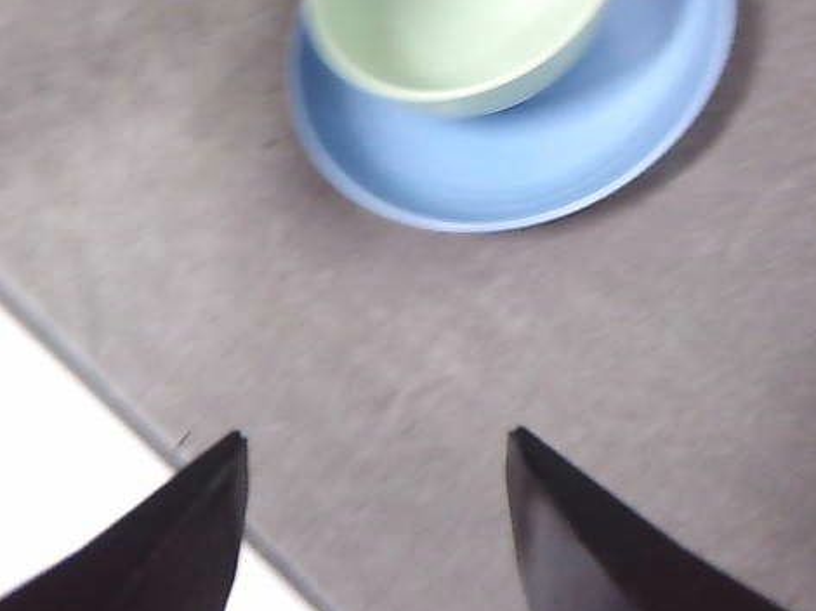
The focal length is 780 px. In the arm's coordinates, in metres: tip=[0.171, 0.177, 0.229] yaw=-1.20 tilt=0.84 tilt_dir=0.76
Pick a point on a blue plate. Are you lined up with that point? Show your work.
Blue plate: pixel (542, 158)
Where the gripper would land, going straight down: (584, 538)
Error right in the image ≈ -0.002 m
Error up in the image ≈ 0.162 m
Image right, in the arm's axes = (cos(yaw), sin(yaw)) = (cos(-1.20), sin(-1.20)) = (0.362, -0.932)
Image up, in the arm's axes = (-sin(yaw), cos(yaw)) = (0.932, 0.362)
Move = error right × image right + error up × image up = -0.002 × (0.362, -0.932) + 0.162 × (0.932, 0.362) = (0.150, 0.061) m
Target = tip + move = (0.171, 0.177) + (0.150, 0.061) = (0.321, 0.238) m
Distance to move = √(0.150² + 0.061²) = 0.162 m
Lined up (within 0.02 m)? 0.162 ≥ 0.02, so no
